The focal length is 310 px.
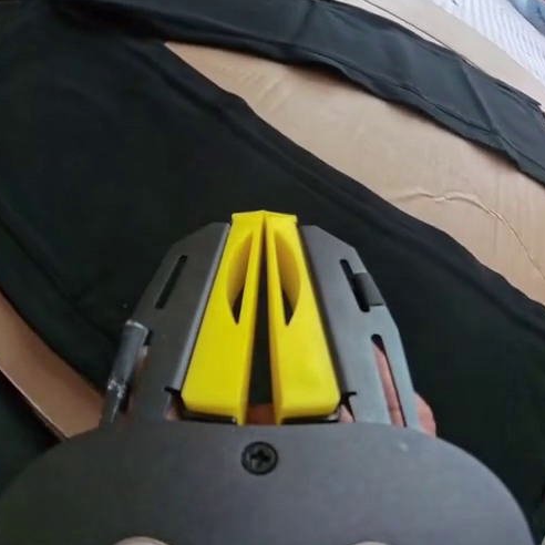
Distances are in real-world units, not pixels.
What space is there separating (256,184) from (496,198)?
14.00 inches

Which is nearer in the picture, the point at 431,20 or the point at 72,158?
the point at 72,158

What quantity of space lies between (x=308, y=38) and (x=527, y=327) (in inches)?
20.27

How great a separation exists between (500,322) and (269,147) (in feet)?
1.055

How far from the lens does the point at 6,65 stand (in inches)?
10.37

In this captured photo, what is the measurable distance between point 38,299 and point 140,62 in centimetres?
30.5

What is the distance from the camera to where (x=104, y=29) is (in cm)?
31.3

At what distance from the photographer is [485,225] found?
0.354 m

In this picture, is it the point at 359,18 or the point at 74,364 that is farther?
the point at 359,18

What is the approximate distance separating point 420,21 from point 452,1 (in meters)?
0.620

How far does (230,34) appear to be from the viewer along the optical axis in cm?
35.6

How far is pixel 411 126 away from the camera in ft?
1.254

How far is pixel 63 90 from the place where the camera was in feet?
0.907

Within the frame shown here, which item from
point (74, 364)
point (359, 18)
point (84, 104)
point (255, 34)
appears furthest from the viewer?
point (359, 18)

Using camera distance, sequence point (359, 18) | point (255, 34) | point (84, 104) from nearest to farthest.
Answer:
point (84, 104) < point (255, 34) < point (359, 18)

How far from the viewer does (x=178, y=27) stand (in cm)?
33.7

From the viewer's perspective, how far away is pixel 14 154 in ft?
0.801

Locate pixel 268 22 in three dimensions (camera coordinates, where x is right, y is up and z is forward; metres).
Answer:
(-0.002, 0.395, 0.392)

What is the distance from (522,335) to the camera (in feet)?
0.992

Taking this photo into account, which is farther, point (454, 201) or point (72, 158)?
point (454, 201)

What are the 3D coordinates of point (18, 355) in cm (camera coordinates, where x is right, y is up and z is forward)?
(-21.2, -8.0, 20.8)

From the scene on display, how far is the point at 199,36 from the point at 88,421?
47.1cm

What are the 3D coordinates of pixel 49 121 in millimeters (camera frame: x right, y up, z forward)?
(-251, 159, 263)
